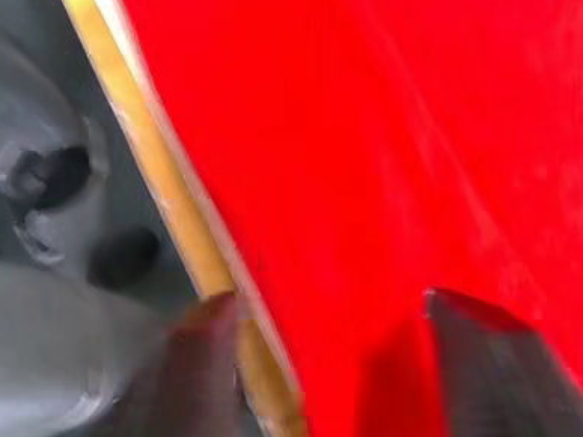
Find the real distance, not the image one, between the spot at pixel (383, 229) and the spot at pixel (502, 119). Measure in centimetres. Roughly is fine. Approximately 4 cm.
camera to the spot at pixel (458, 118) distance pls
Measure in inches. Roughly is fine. It's 5 in away.
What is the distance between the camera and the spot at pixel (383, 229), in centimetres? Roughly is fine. 12 cm or so.
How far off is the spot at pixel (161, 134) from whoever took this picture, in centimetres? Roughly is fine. Its depth is about 13 cm.
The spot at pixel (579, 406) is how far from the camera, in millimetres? Its depth is about 68 mm.
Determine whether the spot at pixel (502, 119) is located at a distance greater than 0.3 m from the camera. No.
